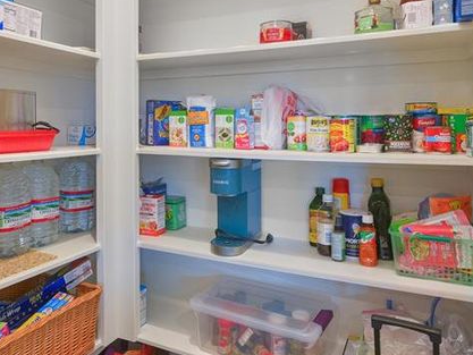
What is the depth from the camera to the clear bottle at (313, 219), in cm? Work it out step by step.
Opposite edges: (320, 186), (309, 246)
True size parallel to the image plane ~ 22.4 cm
Size in pixels = sqrt((320 - 309)**2 + (246 - 186)**2) = 61 px
Focal length ~ 400 px
Depth = focal length * true size / size in pixels = 400 * 22.4 / 61 = 146.9 cm
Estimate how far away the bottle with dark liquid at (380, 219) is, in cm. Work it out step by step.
Opposite edges: (373, 177), (389, 260)
True size parallel to the image plane ~ 28.9 cm
Size in pixels = sqrt((389 - 373)**2 + (260 - 177)**2) = 85 px
Depth = focal length * true size / size in pixels = 400 * 28.9 / 85 = 136.0 cm
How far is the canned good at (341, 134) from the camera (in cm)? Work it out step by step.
Opposite edges: (343, 116), (343, 152)
True size parallel to the image plane ~ 11.7 cm
Size in pixels = 152 - 116 = 36 px
Depth = focal length * true size / size in pixels = 400 * 11.7 / 36 = 130.0 cm
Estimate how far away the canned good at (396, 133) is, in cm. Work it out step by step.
Opposite edges: (399, 113), (399, 152)
True size parallel to the image plane ~ 11.9 cm
Size in pixels = 152 - 113 = 39 px
Depth = focal length * true size / size in pixels = 400 * 11.9 / 39 = 122.1 cm
